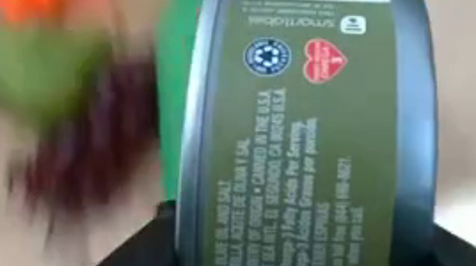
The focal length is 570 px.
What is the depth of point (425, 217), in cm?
8.0
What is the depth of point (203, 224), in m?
0.08
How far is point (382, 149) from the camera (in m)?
0.08
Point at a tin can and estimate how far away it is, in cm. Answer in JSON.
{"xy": [304, 171], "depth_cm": 8.0}
